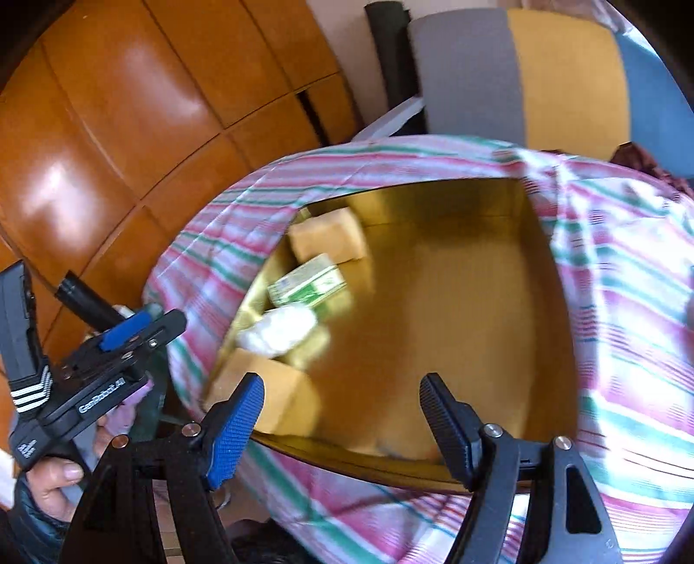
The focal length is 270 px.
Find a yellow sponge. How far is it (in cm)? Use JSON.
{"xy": [328, 241], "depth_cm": 29.1}
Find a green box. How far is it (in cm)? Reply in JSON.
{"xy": [308, 284], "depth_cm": 26.8}
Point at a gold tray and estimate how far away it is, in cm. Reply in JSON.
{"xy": [456, 313], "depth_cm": 21.8}
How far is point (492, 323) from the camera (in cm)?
19.7
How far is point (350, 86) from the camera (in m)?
1.045
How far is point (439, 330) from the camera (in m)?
0.215
